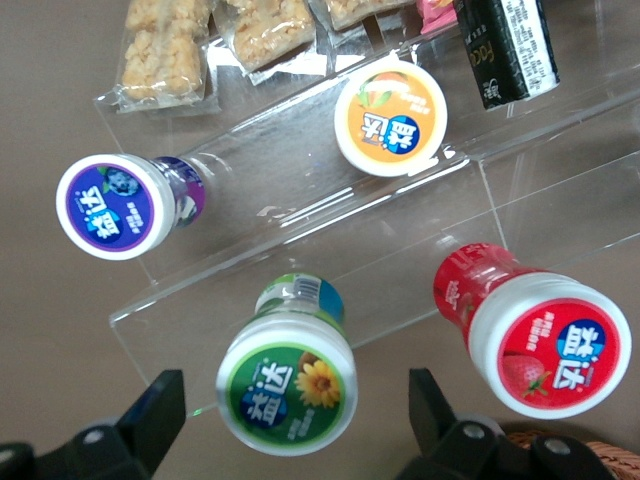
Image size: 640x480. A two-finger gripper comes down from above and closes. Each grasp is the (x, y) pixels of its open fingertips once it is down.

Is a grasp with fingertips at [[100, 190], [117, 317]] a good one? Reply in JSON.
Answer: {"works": false, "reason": "finger_hits_object"}

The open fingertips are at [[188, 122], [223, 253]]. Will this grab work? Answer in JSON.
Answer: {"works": false, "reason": "slips"}

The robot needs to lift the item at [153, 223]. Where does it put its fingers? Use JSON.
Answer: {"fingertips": [[119, 136], [155, 266]]}

